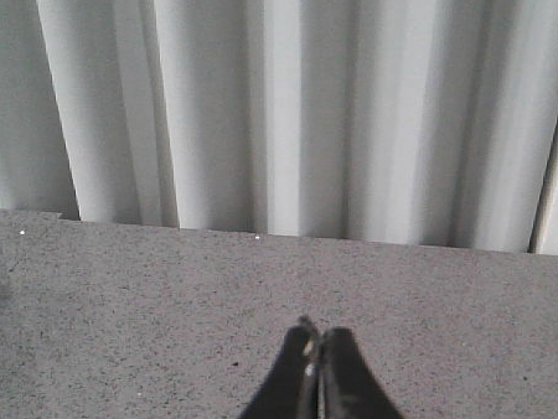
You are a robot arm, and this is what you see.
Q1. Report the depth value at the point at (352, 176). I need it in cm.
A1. 71.2

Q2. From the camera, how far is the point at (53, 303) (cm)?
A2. 62.4

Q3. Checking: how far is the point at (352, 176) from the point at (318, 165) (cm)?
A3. 5.1

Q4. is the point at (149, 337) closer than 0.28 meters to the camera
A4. No

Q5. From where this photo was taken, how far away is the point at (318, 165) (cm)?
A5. 68.6

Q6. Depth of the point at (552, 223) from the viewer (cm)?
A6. 66.3

